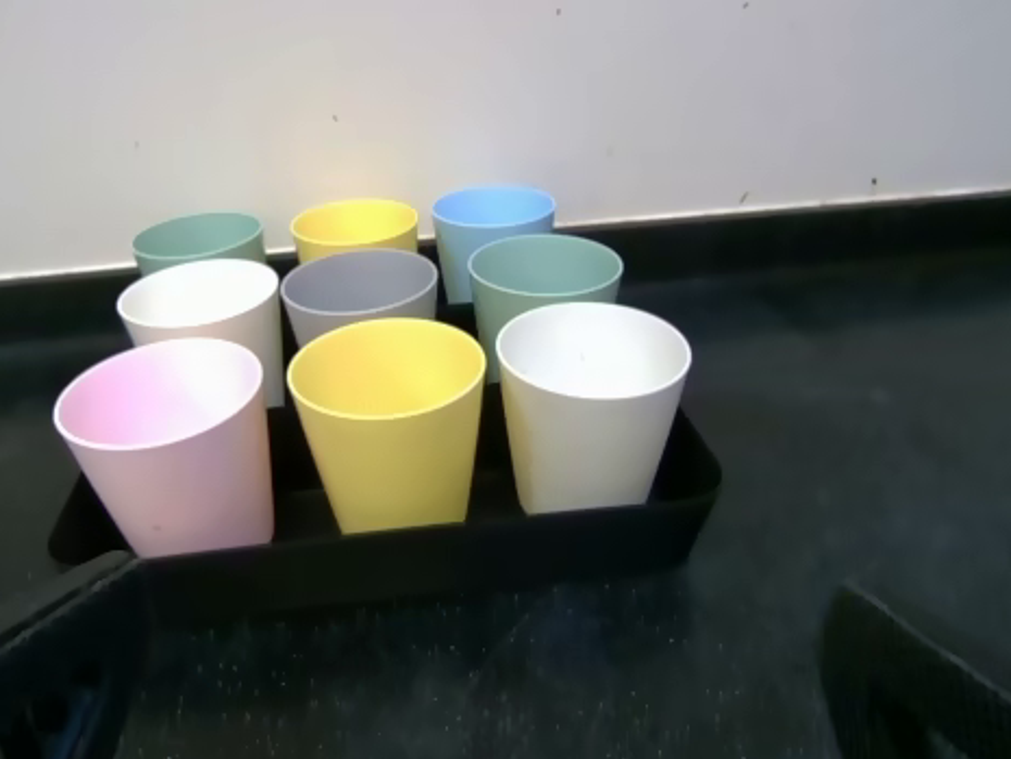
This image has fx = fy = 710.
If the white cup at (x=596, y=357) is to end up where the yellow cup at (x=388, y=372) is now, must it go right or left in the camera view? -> left
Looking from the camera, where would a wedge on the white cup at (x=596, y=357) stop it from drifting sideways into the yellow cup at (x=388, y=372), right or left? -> left
